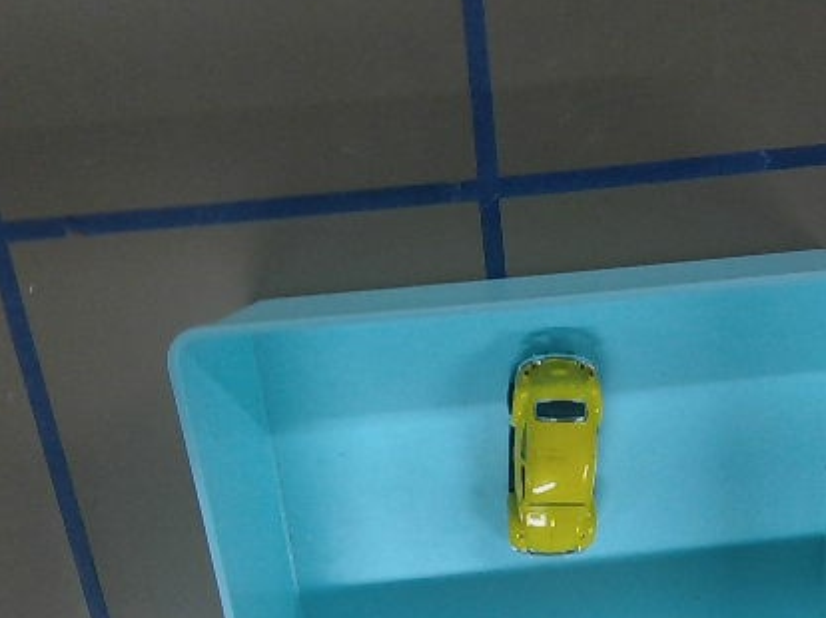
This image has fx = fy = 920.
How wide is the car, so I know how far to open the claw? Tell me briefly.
0.044 m
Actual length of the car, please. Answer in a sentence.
I'd put the car at 0.105 m.
